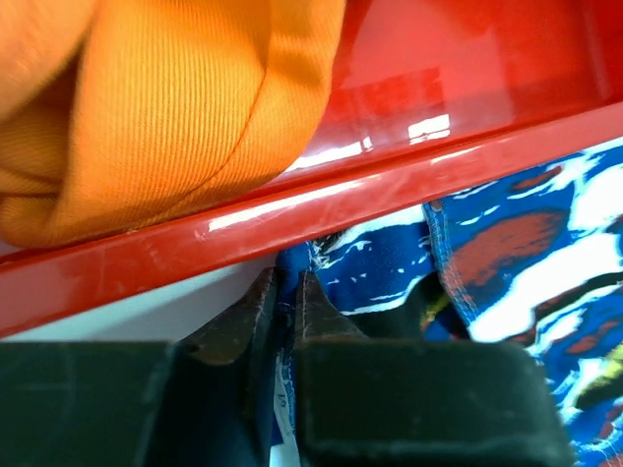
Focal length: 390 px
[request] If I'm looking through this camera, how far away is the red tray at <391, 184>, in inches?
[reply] That's 4.2 inches.
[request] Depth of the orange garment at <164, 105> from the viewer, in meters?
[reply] The orange garment at <164, 105> sits about 0.093 meters away.
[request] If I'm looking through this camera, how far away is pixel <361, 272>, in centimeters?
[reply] Pixel <361, 272> sits about 16.1 centimeters away.
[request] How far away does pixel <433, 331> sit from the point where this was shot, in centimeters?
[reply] I'd estimate 18.0 centimeters.
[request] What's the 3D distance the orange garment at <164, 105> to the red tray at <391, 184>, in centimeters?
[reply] Best guess: 6.2 centimeters.
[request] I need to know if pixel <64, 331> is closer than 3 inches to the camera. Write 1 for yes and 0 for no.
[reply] 0
